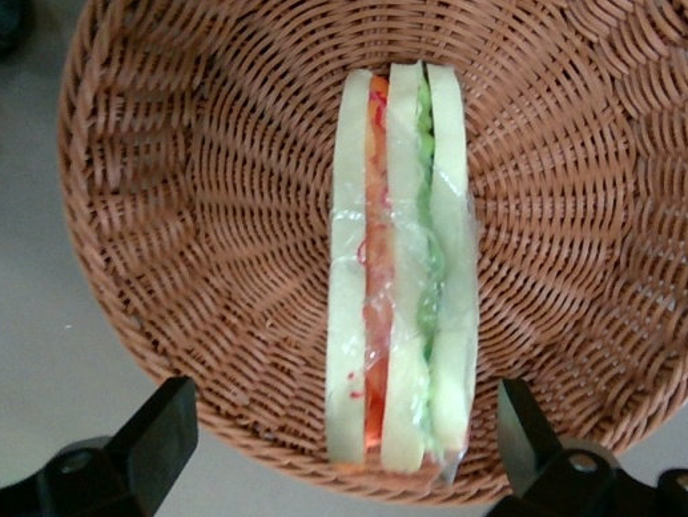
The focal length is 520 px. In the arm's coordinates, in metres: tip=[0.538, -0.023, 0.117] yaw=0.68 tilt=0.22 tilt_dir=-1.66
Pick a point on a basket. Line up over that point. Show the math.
Basket: at (606, 52)
Spot straight below the gripper: (351, 385)
Offset right in the image: about 0.088 m
Offset up in the image: about 0.099 m
Image right, in the arm's axes = (cos(yaw), sin(yaw)) = (cos(0.68), sin(0.68)) = (0.778, 0.629)
Image up, in the arm's axes = (-sin(yaw), cos(yaw)) = (-0.629, 0.778)
Move = offset right * image right + offset up * image up = 0.088 * (0.778, 0.629) + 0.099 * (-0.629, 0.778) = (0.006, 0.132) m
Target = tip + move = (0.538, -0.023) + (0.006, 0.132) = (0.544, 0.109) m
Distance to move = sqrt(0.006^2 + 0.132^2) = 0.132 m
Already lined up (within 0.02 m)? 0.132 >= 0.02, so no
